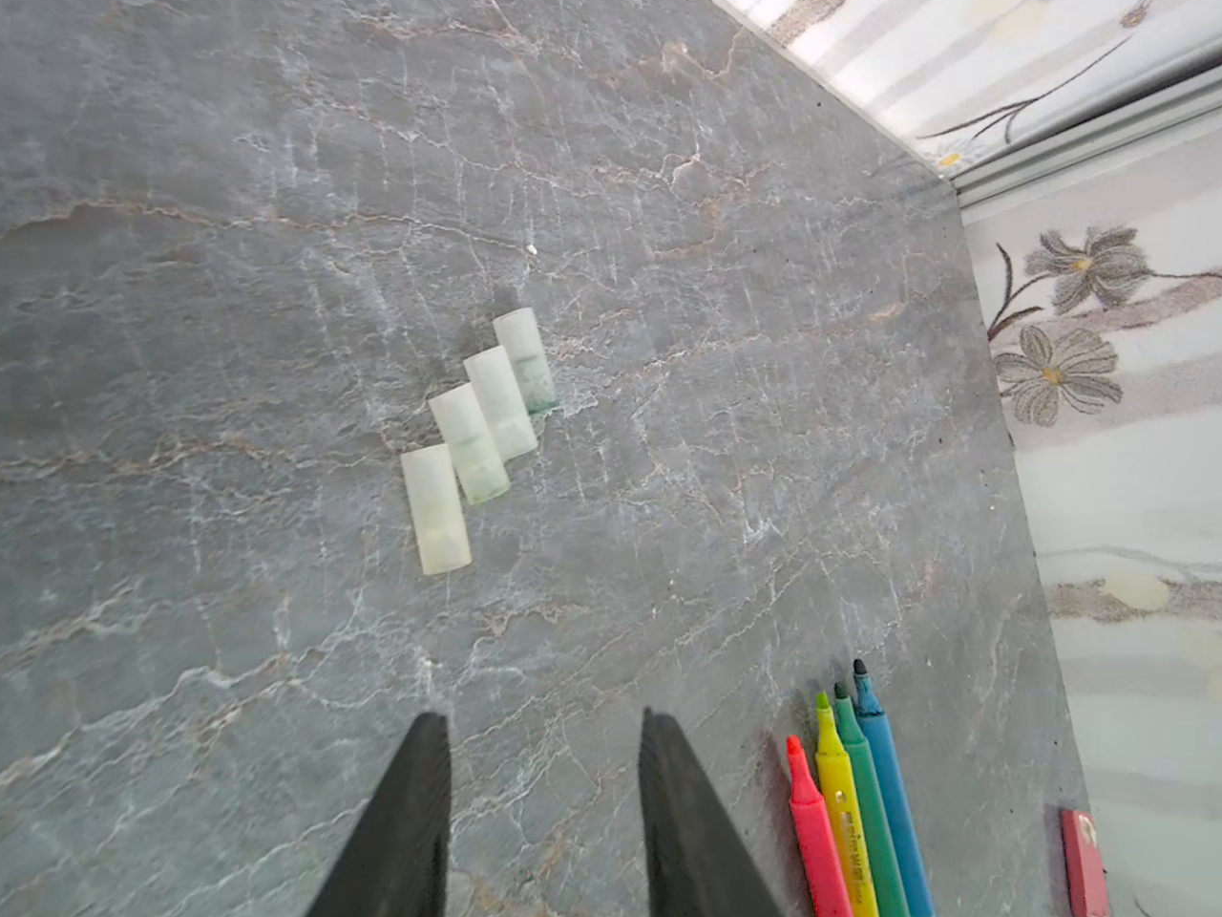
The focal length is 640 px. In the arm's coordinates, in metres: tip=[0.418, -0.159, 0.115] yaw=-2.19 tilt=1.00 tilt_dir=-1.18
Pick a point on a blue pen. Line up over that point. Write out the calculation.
Blue pen: pixel (869, 711)
Where the gripper would land: (291, 687)
Gap right in the picture: about 0.298 m
Gap up in the picture: about -0.030 m
Picture right, in the arm's axes = (cos(yaw), sin(yaw)) = (cos(-2.19), sin(-2.19)) = (-0.580, -0.814)
Picture up, in the arm's axes = (-sin(yaw), cos(yaw)) = (0.814, -0.580)
Move = gap right * picture right + gap up * picture up = 0.298 * (-0.580, -0.814) + (-0.030) * (0.814, -0.580) = (-0.197, -0.225) m
Goal = tip + move = (0.418, -0.159) + (-0.197, -0.225) = (0.221, -0.384) m
Length of the move = sqrt((-0.197)^2 + (-0.225)^2) = 0.299 m
Lined up before the move (within 0.02 m)? 0.299 >= 0.02, so no
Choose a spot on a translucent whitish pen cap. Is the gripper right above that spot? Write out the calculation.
Translucent whitish pen cap: pixel (436, 512)
Where the gripper would land: (291, 687)
Gap right in the picture: about 0.033 m
Gap up in the picture: about 0.043 m
Picture right, in the arm's axes = (cos(yaw), sin(yaw)) = (cos(-2.19), sin(-2.19)) = (-0.580, -0.814)
Picture up, in the arm's axes = (-sin(yaw), cos(yaw)) = (0.814, -0.580)
Move = gap right * picture right + gap up * picture up = 0.033 * (-0.580, -0.814) + 0.043 * (0.814, -0.580) = (0.016, -0.052) m
Goal = tip + move = (0.418, -0.159) + (0.016, -0.052) = (0.434, -0.211) m
Length of the move = sqrt(0.016^2 + (-0.052)^2) = 0.054 m
Lined up (within 0.02 m)? 0.054 >= 0.02, so no
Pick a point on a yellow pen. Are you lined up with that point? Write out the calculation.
Yellow pen: pixel (831, 755)
Where the gripper would land: (291, 687)
Gap right in the picture: about 0.254 m
Gap up in the picture: about -0.044 m
Picture right, in the arm's axes = (cos(yaw), sin(yaw)) = (cos(-2.19), sin(-2.19)) = (-0.580, -0.814)
Picture up, in the arm's axes = (-sin(yaw), cos(yaw)) = (0.814, -0.580)
Move = gap right * picture right + gap up * picture up = 0.254 * (-0.580, -0.814) + (-0.044) * (0.814, -0.580) = (-0.183, -0.181) m
Goal = tip + move = (0.418, -0.159) + (-0.183, -0.181) = (0.235, -0.340) m
Length of the move = sqrt((-0.183)^2 + (-0.181)^2) = 0.257 m
Lined up (within 0.02 m)? 0.257 >= 0.02, so no
